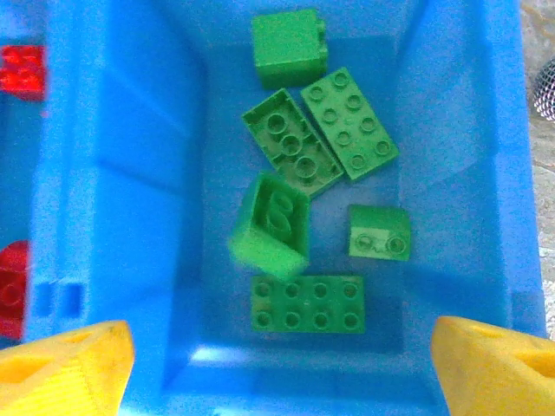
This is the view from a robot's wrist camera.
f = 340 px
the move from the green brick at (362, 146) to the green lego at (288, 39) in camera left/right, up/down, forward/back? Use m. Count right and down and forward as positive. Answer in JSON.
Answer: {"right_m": -0.043, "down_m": -0.062, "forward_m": -0.001}
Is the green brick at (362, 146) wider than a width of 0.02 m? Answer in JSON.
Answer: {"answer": true}
